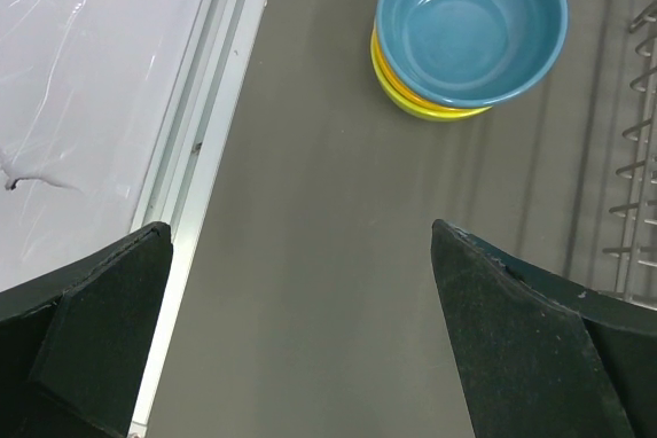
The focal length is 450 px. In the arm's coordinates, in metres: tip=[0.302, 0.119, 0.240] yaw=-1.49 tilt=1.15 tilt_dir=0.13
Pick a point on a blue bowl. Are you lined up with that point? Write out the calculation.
Blue bowl: pixel (471, 7)
Going straight down, the gripper lands at: (328, 273)
Offset right in the image ≈ 0.109 m
Offset up in the image ≈ 0.178 m
Image right, in the arm's axes = (cos(yaw), sin(yaw)) = (cos(-1.49), sin(-1.49)) = (0.081, -0.997)
Image up, in the arm's axes = (-sin(yaw), cos(yaw)) = (0.997, 0.081)
Move = offset right × image right + offset up × image up = 0.109 × (0.081, -0.997) + 0.178 × (0.997, 0.081) = (0.186, -0.094) m
Target = tip + move = (0.302, 0.119) + (0.186, -0.094) = (0.488, 0.025) m
Length of the move = √(0.186² + (-0.094)²) = 0.208 m
Lined up (within 0.02 m)? 0.208 ≥ 0.02, so no
